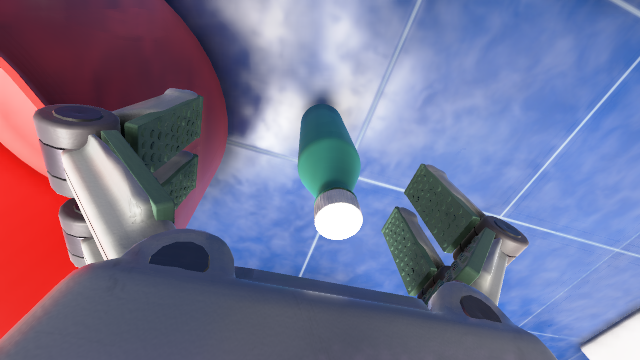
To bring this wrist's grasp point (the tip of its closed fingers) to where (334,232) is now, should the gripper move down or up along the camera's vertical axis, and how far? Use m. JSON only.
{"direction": "down", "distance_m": 0.038}

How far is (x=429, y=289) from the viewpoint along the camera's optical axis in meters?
0.097

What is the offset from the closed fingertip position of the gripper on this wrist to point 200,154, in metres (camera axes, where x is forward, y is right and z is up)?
(0.092, -0.105, 0.021)

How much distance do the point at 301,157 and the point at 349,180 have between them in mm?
52

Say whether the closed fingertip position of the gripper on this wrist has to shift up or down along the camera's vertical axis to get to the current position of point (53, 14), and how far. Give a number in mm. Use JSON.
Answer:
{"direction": "up", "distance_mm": 73}

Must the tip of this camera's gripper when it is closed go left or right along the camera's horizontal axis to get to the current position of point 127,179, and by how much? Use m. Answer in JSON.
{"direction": "left", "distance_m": 0.033}

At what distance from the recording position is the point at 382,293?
0.158 ft

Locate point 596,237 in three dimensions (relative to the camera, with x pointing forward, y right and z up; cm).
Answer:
(49.2, 57.5, -12.0)

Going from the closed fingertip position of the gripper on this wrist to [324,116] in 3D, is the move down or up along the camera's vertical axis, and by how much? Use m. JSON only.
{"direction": "up", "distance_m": 0.069}

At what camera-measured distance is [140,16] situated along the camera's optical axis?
18.1cm

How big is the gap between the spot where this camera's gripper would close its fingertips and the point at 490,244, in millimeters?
85

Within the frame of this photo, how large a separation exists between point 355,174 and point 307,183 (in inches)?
1.61

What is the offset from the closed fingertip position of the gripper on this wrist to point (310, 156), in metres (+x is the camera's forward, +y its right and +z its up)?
(0.072, -0.001, 0.017)

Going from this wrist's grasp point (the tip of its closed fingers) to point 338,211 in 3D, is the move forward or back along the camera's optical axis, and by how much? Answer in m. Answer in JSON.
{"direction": "forward", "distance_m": 0.021}

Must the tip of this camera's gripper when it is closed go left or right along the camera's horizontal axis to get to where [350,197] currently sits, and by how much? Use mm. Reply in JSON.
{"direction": "right", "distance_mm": 27}

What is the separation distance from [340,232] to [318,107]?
0.199 meters

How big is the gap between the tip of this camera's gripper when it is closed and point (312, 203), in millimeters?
289

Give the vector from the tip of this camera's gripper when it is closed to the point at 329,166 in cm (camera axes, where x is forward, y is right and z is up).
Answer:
(5.7, 1.4, 0.8)

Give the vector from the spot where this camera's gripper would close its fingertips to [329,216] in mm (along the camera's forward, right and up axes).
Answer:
(23, 13, -26)

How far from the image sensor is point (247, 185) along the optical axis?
1.282ft
